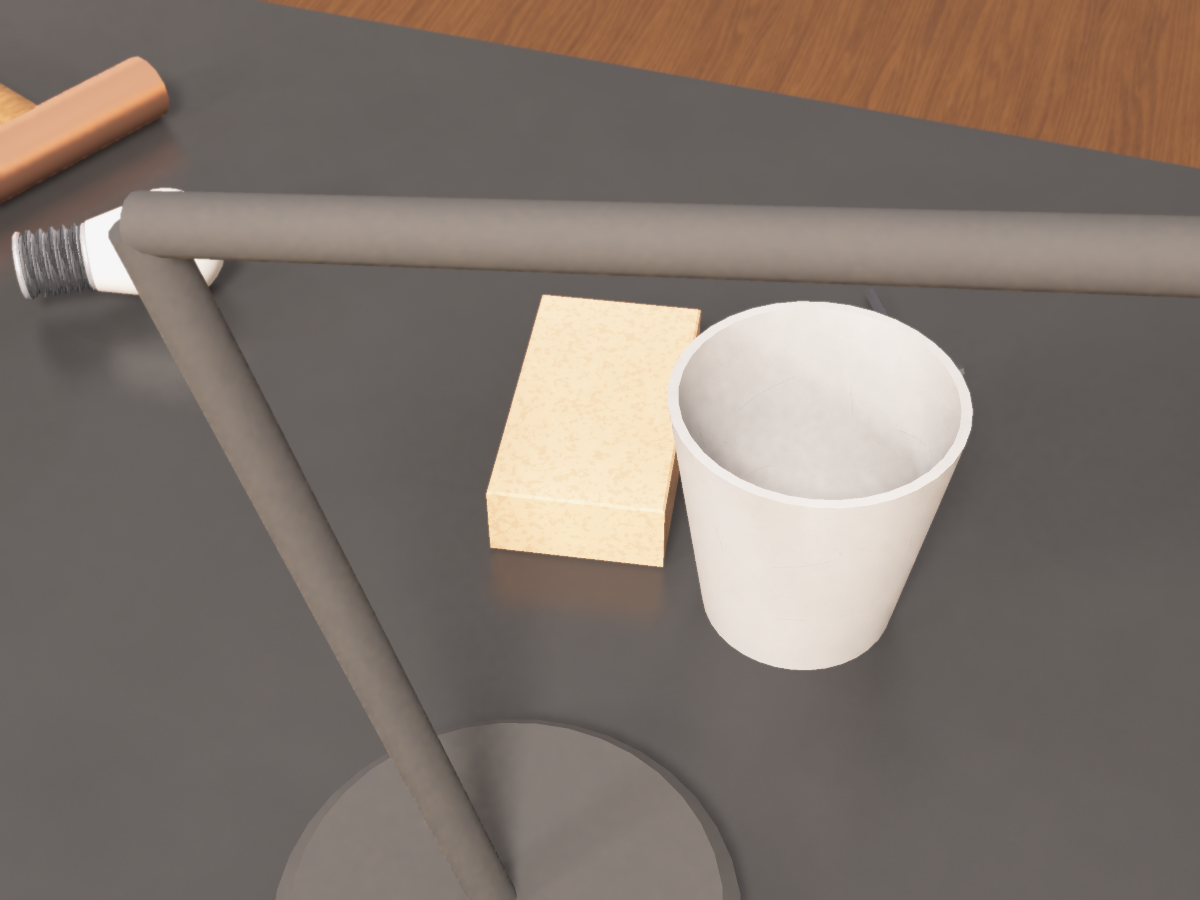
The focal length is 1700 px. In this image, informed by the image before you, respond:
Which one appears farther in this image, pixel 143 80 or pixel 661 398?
pixel 143 80

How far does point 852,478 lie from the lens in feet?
1.749

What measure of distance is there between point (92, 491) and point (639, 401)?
186 millimetres

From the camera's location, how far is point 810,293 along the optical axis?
64.1 centimetres

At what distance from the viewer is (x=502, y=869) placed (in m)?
0.431

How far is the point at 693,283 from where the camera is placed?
0.646 metres

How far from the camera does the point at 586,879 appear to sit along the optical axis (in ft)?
1.451

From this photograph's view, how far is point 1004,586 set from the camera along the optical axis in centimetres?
53.7

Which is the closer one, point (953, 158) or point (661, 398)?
point (661, 398)

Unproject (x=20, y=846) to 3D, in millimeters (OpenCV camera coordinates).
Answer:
(-161, 110, 471)

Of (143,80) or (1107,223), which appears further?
(143,80)

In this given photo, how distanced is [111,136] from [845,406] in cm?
35.2

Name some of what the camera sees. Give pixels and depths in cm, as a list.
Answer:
- box (592, 434): 54.9 cm

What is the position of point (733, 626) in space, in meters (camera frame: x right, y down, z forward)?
(0.040, 0.053, 0.510)

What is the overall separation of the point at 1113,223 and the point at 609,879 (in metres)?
0.252

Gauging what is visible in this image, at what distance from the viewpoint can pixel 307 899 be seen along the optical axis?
439 millimetres

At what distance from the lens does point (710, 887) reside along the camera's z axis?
440 mm

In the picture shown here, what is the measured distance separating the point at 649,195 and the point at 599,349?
0.129 meters
